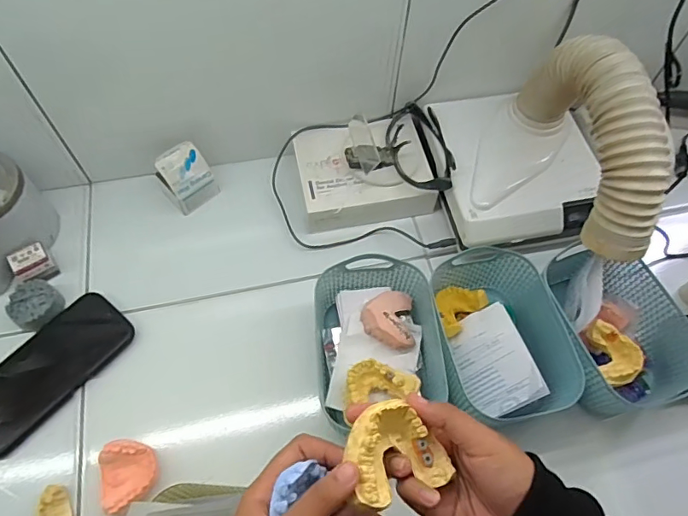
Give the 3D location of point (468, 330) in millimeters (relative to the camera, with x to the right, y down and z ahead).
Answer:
(132, 76, 519)

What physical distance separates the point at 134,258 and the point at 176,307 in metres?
0.08

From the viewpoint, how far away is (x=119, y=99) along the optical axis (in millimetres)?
634

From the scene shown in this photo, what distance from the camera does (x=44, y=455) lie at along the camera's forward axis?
0.49 m

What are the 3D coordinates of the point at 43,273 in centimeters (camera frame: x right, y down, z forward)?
(-33.6, 1.8, 55.8)

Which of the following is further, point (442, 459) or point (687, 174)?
point (687, 174)

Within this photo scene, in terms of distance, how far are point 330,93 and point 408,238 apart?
0.21 metres

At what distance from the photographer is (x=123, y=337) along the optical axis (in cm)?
53.3

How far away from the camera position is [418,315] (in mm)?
523

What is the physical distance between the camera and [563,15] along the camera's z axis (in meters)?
0.57

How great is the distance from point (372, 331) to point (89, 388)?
29.7cm

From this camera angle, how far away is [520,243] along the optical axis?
56.2 cm

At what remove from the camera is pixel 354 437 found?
11.60 inches

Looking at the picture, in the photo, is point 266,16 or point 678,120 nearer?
point 266,16

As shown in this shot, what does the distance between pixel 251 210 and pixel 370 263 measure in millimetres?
212

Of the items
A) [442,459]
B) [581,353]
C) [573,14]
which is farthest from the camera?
[573,14]

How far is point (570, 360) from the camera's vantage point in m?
0.47

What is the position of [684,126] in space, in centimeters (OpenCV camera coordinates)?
(49.5, -19.1, 70.2)

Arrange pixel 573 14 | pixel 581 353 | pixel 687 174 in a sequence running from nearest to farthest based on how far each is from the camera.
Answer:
pixel 581 353 < pixel 573 14 < pixel 687 174

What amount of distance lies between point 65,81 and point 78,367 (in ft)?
1.14

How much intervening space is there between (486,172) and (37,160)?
1.809ft

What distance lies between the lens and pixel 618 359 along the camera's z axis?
19.63 inches

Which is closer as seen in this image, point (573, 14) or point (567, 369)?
point (567, 369)
